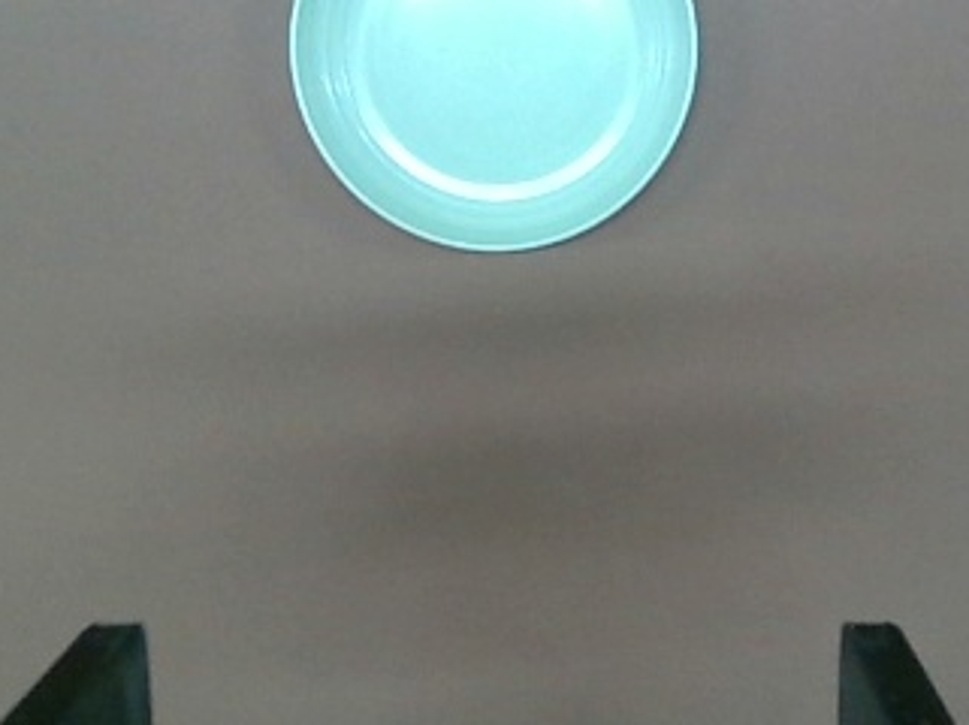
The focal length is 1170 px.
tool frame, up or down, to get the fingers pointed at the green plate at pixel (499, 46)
Up.
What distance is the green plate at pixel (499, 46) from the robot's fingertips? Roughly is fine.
447 mm.
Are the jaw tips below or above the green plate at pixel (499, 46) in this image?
Below.
